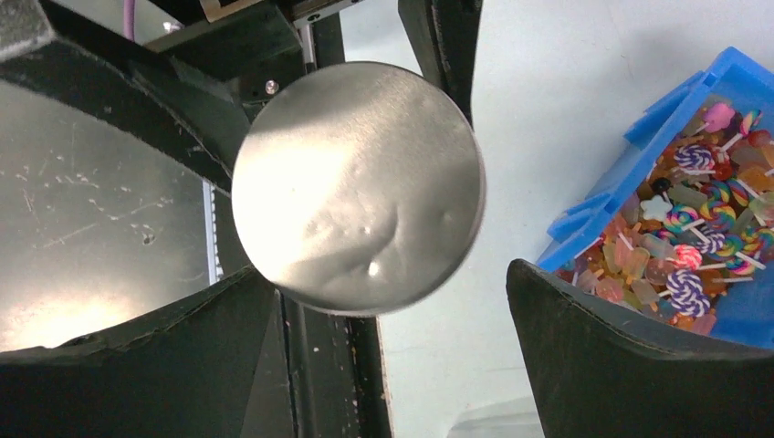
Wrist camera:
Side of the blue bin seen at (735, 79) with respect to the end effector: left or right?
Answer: The answer is right.
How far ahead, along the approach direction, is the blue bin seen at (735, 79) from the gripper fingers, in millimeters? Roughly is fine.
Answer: Roughly 206 mm ahead of the tips.
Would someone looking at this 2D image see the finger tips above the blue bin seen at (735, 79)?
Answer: No.
